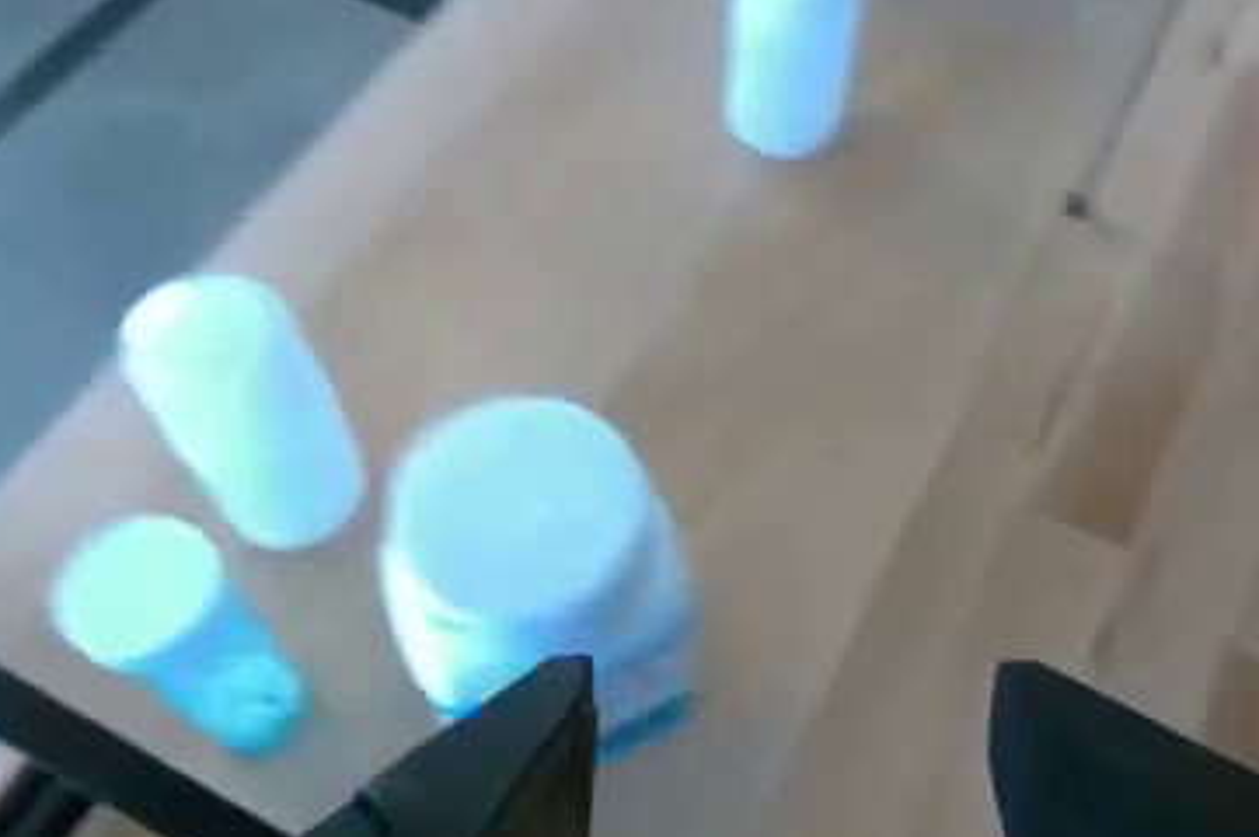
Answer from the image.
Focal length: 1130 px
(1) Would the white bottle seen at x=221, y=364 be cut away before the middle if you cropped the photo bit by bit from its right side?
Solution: No
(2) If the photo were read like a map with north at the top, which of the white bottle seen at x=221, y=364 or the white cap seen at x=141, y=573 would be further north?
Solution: The white bottle
